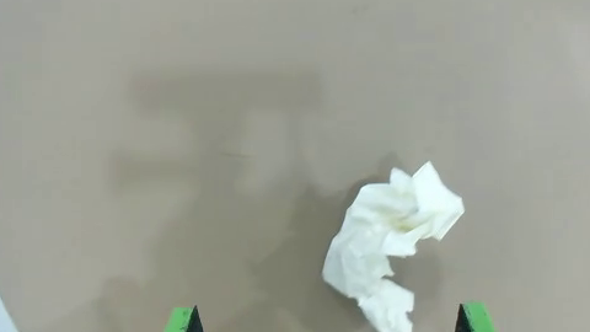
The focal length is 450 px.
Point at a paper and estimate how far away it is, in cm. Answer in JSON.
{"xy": [403, 210], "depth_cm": 17.3}
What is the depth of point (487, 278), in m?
0.213
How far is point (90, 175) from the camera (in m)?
0.171
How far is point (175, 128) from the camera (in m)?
0.177
